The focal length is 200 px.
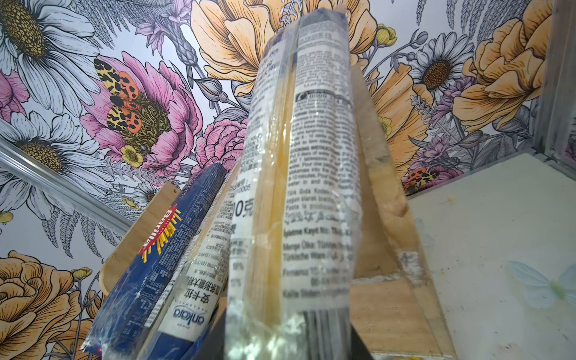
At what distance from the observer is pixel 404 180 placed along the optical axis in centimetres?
60.9

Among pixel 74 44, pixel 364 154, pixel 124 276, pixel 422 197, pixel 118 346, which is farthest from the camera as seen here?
pixel 422 197

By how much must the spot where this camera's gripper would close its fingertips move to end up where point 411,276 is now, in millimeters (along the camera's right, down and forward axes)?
(80, -1, 29)

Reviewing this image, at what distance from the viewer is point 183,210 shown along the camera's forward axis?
0.30m

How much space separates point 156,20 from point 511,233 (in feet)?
2.76

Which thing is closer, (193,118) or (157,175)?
(193,118)

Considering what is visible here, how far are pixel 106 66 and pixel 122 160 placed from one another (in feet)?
0.78

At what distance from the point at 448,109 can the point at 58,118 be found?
3.154 ft

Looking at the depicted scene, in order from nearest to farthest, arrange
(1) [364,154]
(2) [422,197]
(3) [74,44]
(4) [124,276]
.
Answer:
(1) [364,154], (4) [124,276], (3) [74,44], (2) [422,197]

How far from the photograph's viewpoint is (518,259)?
0.41m

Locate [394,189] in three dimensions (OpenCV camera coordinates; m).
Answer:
(0.058, 0.000, 0.104)

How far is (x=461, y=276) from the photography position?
437mm

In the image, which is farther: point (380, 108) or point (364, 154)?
point (380, 108)

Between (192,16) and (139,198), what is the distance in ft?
1.74

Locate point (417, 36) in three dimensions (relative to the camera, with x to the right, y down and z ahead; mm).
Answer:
(267, -286, 399)

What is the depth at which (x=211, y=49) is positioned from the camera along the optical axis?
41.9 cm

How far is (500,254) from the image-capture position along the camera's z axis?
425mm

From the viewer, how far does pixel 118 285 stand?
0.24 meters

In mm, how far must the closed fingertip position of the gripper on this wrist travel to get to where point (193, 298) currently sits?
114

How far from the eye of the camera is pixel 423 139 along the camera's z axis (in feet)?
1.74

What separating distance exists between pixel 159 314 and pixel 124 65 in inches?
19.83

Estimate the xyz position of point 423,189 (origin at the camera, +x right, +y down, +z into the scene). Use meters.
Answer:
(0.439, -0.002, 0.629)

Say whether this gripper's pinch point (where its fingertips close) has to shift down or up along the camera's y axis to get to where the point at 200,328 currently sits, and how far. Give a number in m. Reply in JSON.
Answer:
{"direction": "down", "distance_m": 0.055}

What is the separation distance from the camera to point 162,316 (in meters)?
0.17

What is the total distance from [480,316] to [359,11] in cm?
58.8

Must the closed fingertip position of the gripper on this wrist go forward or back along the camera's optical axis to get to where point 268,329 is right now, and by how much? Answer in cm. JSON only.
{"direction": "back", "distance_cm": 3.9}

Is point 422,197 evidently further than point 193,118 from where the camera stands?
Yes
